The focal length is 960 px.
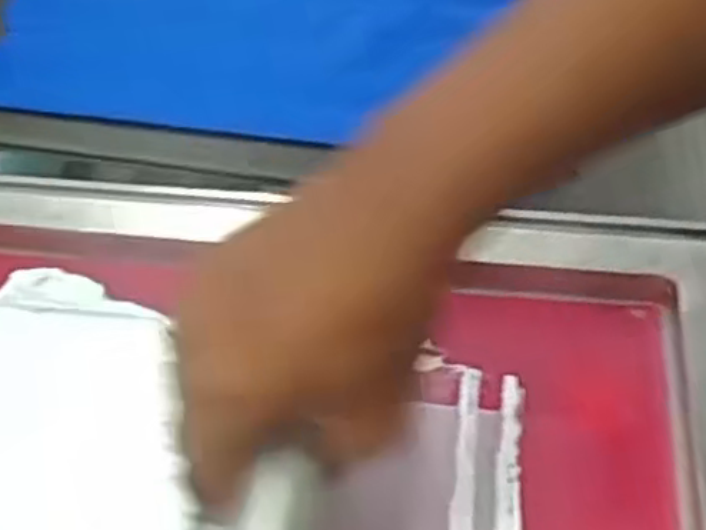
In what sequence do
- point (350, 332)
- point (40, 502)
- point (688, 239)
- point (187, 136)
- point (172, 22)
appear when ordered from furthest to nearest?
point (172, 22)
point (187, 136)
point (688, 239)
point (40, 502)
point (350, 332)

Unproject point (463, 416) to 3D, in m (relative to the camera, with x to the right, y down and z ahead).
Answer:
(0.054, 0.075, 0.487)

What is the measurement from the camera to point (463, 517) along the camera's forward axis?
45.1 cm

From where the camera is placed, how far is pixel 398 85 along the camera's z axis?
719 mm

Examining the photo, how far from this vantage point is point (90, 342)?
516 millimetres

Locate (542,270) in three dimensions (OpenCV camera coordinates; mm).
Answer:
(98, 3, 513)

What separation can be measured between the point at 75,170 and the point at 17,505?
10.03 inches

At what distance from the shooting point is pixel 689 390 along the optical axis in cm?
47.3

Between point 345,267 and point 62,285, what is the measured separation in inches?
10.07

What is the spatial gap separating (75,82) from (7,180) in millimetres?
154

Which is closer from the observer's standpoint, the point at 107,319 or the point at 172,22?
the point at 107,319

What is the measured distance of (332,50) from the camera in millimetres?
728

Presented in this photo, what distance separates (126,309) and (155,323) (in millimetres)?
19

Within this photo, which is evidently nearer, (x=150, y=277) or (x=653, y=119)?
(x=653, y=119)

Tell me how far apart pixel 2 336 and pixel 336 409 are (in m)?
0.27

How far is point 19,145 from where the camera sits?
0.64m

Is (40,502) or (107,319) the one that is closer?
(40,502)

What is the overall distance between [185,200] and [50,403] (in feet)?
0.44

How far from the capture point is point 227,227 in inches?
20.99

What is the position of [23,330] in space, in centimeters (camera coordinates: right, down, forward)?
(-18.4, 3.7, 52.1)

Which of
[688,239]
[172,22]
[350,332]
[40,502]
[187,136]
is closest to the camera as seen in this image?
[350,332]

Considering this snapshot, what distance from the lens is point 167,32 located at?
72.7 centimetres

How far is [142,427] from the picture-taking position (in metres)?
0.49
